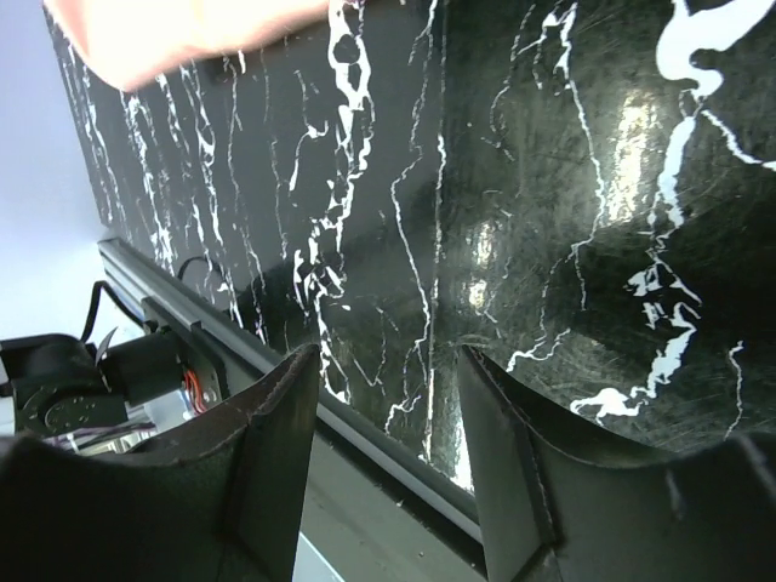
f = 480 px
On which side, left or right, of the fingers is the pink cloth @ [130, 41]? Confirmed: left.
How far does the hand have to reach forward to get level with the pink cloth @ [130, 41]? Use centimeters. I'd say 19.1 cm.
